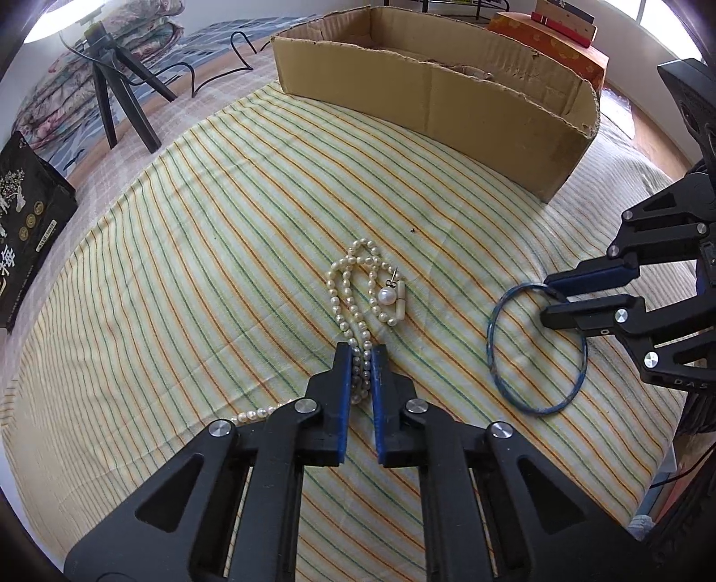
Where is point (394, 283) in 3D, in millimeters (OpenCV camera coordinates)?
(16, 0, 129)

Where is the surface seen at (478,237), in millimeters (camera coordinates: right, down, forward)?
(65, -25, 139)

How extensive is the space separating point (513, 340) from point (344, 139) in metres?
0.163

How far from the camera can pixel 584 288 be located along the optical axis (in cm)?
11.4

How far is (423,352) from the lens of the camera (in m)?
0.117

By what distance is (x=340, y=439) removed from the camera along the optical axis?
0.068 metres

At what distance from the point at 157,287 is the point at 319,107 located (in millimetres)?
183

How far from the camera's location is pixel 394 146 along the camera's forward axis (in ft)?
0.553

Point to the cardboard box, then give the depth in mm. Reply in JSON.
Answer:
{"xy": [448, 103], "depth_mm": 136}

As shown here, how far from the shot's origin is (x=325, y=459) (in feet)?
0.211

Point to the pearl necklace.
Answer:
(348, 286)

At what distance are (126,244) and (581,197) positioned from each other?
0.345 meters

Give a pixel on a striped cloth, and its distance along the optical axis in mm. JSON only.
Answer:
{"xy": [188, 251], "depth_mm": 143}

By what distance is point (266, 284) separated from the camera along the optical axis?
132 millimetres

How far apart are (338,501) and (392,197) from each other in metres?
0.157

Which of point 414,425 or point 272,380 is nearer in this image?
point 414,425

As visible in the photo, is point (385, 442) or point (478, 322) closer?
point (385, 442)

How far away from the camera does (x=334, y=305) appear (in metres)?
0.126

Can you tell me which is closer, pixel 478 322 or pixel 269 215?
pixel 478 322

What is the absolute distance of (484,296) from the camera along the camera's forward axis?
12.7cm
